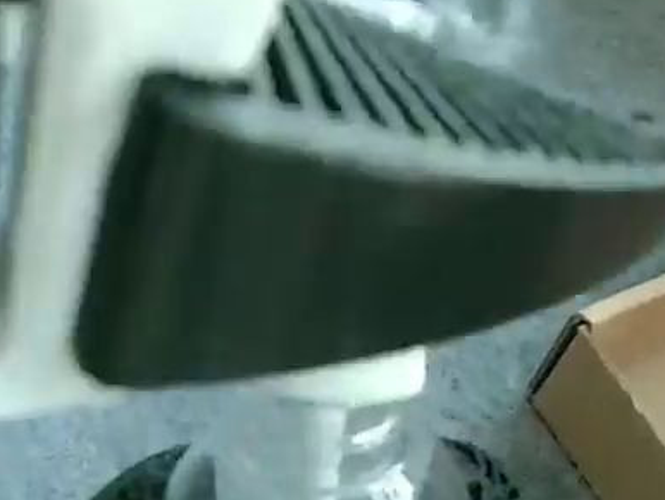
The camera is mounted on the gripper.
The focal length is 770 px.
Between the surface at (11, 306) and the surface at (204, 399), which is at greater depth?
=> I'd go with the surface at (204, 399).
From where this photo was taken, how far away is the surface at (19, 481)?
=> Looks like 0.198 meters.
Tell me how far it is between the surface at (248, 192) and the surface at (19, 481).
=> It comes to 0.177 meters.
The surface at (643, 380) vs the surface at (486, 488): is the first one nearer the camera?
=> Nope
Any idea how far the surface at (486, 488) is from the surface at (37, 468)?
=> Around 0.139 meters, point to point.
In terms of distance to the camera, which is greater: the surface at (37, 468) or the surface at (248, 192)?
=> The surface at (37, 468), I'd say.
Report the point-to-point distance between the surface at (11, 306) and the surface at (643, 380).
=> Roughly 0.225 meters in a straight line.
